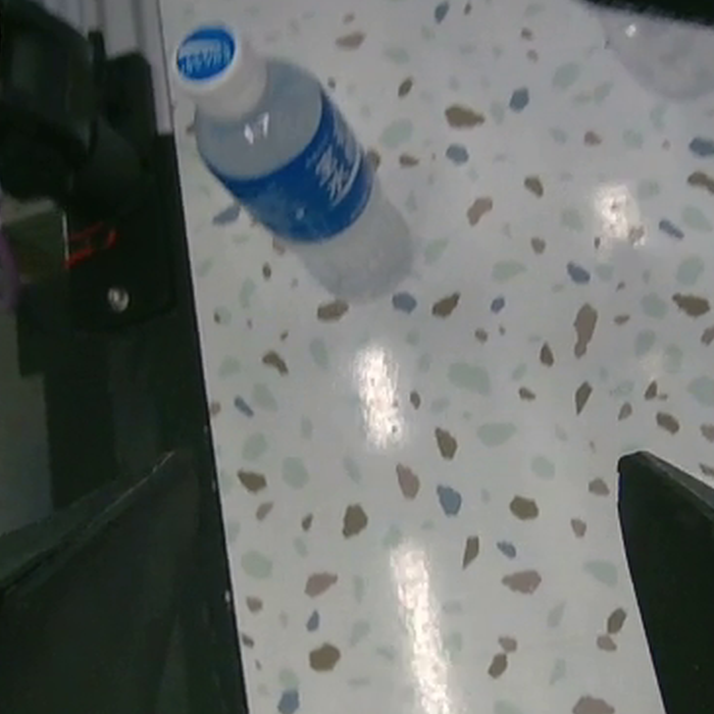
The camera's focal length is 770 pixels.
How distant is the bottle at x=277, y=142 from the gripper fingertips?
=> 20.6 cm.
